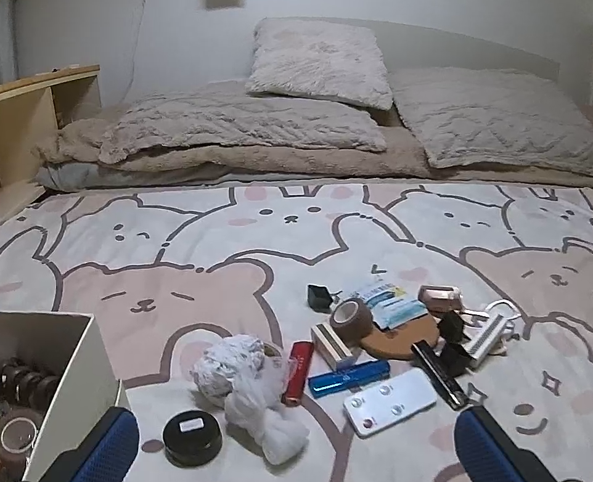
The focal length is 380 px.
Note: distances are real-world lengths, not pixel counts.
point (23, 415) to point (536, 290) dist: 23.9 in
front-most of point (281, 179), point (148, 428): Point (148, 428)
range to point (465, 20): 43.0 in
point (536, 290) depth estimate: 18.4 in
